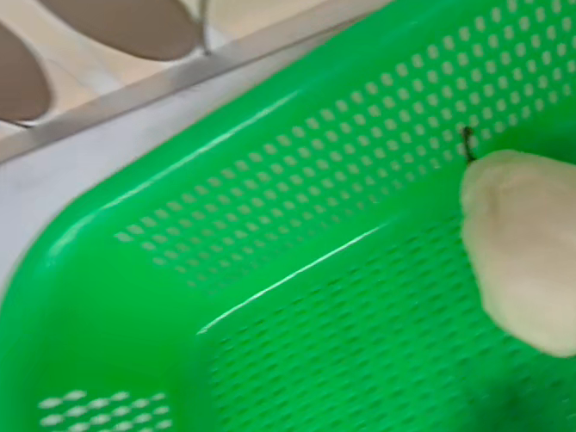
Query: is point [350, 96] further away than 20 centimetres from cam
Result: yes
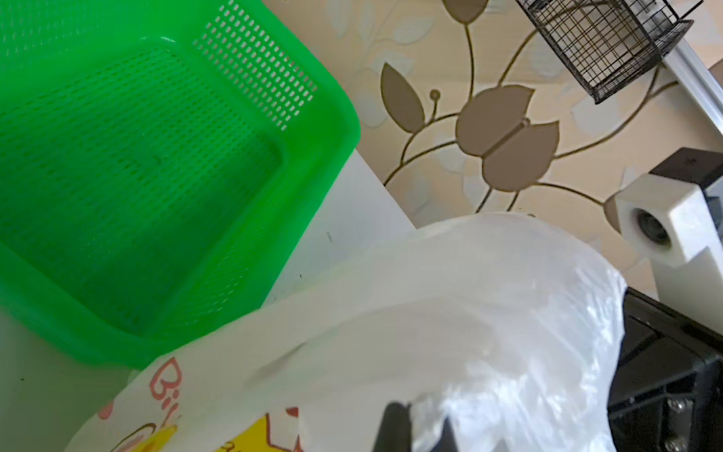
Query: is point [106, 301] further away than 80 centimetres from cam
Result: no
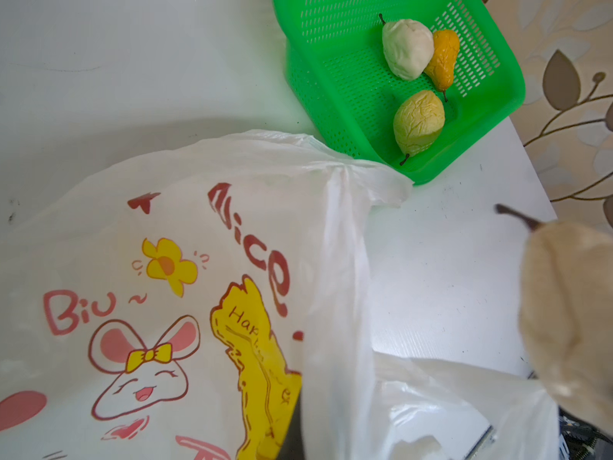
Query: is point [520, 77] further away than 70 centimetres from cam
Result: no
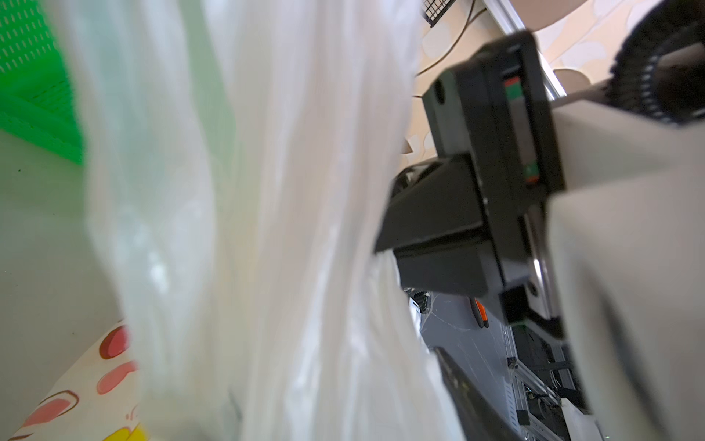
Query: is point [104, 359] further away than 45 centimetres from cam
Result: no
